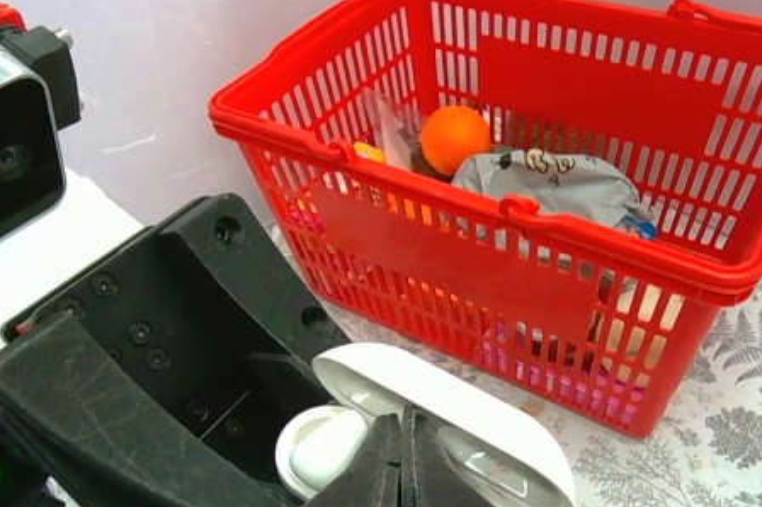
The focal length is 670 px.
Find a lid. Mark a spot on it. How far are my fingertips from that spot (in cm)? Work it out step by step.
Where the fingertips would meet: at (402, 428), depth ≈ 14.9 cm
Lid: at (507, 453), depth ≈ 13.4 cm
Forward = object depth − fingertip depth = 13.4 − 14.9 = -1.5 cm
Right of the fingertips ≈ 2.1 cm
Down from the fingertips ≈ 0.3 cm
Distance = √(forward² + right² + down²) = √((-1.5)² + 2.1² + 0.3²) = 2.6 cm
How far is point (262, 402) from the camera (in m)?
0.196
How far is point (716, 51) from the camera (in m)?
0.581
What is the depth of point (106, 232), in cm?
17.8
